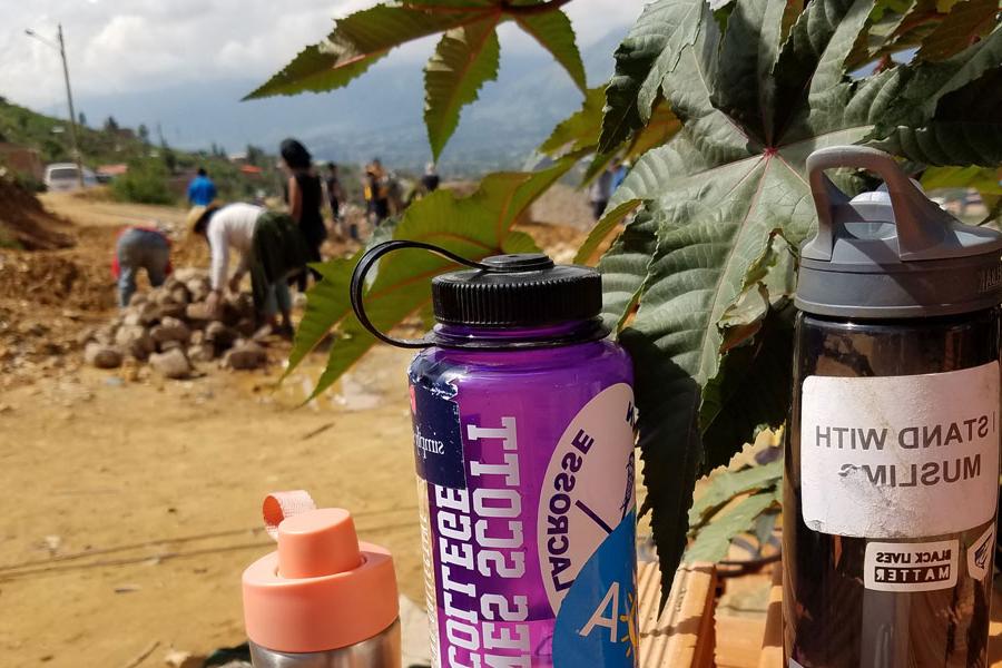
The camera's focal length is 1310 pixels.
**Question:** the depth at the gray lid handle at <903, 202>?
**Answer:** approx. 463 mm

**Question:** Between the white sticker on purple bottle at <586, 488> and the peach colored bottle cap at <317, 583>, what's the distance?
**Answer:** approx. 123 mm

**Question:** Can you measure the black bottle cap at <517, 293> to the large green leaf at <418, 266>?
**Answer:** approx. 143 mm

**Question:** How much extra distance from the camera does the large green leaf at <418, 266> have compared with the white sticker on purple bottle at <586, 488>?
**Answer:** approx. 113 mm

**Question:** how much behind point <985, 296> is the peach colored bottle cap at <317, 583>
**Answer:** approx. 79 mm

